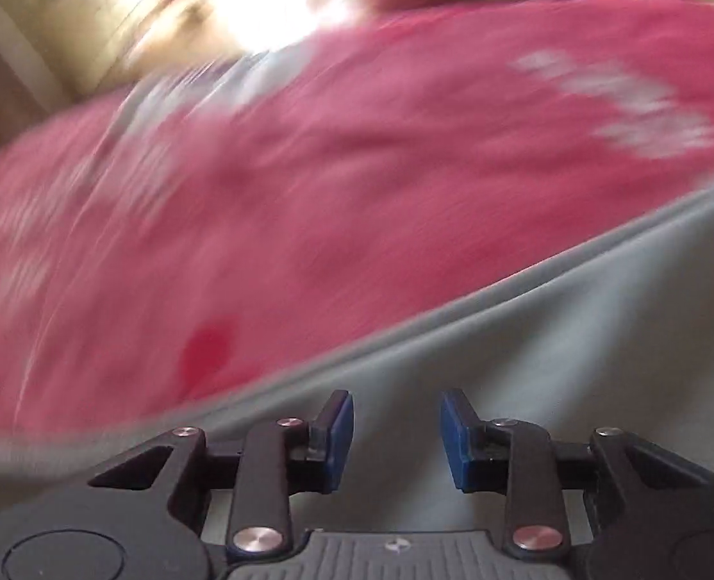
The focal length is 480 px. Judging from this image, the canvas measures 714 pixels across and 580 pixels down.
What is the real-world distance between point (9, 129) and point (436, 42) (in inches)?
61.33

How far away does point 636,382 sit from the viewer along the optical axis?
0.164 metres

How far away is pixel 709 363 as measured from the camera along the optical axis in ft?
0.519

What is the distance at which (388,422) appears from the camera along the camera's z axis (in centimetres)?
18.2

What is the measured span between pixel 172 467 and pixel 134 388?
174mm

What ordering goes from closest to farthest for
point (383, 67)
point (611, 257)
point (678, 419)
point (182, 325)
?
point (678, 419)
point (611, 257)
point (182, 325)
point (383, 67)

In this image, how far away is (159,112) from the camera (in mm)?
350

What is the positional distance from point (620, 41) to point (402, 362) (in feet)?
0.916

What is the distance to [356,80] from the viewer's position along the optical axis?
0.307 meters

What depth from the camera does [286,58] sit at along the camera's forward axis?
34.4cm

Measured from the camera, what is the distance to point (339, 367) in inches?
7.82

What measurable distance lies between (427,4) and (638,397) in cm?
140.1

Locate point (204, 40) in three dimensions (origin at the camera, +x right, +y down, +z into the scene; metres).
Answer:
(-0.598, -0.940, 1.581)

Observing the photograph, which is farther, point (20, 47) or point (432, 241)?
point (20, 47)

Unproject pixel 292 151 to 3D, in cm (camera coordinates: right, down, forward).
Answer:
(-4.0, -8.4, 28.4)

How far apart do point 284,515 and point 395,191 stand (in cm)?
20.3

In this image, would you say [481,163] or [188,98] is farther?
[188,98]

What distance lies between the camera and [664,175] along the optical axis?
0.683 ft

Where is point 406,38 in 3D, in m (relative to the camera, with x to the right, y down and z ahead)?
(0.034, -0.188, 0.323)

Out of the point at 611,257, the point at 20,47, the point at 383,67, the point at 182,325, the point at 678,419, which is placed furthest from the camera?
the point at 20,47

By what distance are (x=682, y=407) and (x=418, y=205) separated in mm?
157

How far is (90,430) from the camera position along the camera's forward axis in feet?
0.729

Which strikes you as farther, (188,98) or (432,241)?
(188,98)
